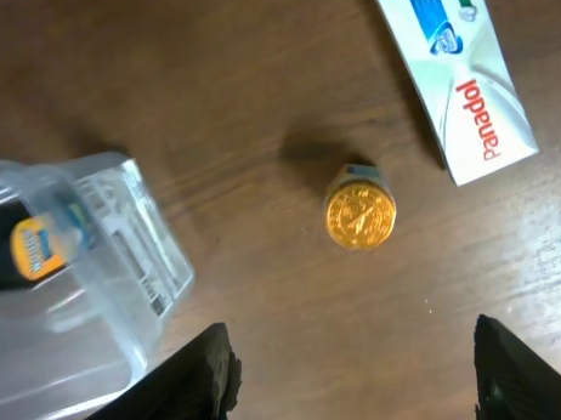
The span of the gold embossed lid from edge to edge is 38 mm.
Measured from the camera, the closer of the gold embossed lid and the container @ x=55, y=341 is the gold embossed lid.
